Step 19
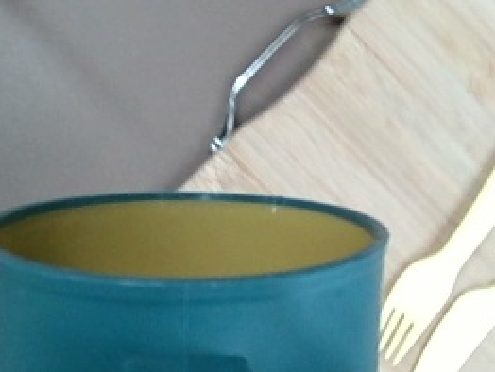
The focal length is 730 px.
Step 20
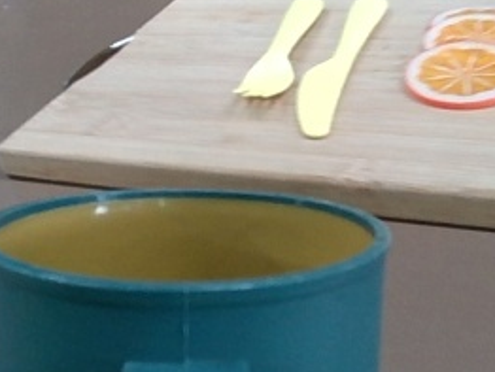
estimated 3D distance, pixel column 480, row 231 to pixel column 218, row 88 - 169 mm.
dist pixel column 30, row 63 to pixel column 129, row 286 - 438 mm.
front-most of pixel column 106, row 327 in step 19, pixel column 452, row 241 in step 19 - Pixel column 106, row 327 in step 19.
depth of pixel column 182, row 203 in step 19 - 174 mm.
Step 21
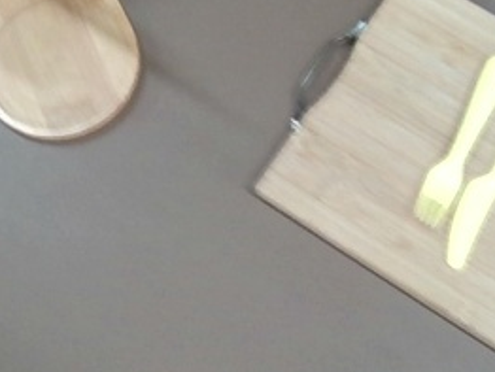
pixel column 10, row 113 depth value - 599 mm.
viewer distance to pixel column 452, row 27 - 615 mm.
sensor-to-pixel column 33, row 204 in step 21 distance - 589 mm.
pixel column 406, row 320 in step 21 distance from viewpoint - 565 mm.
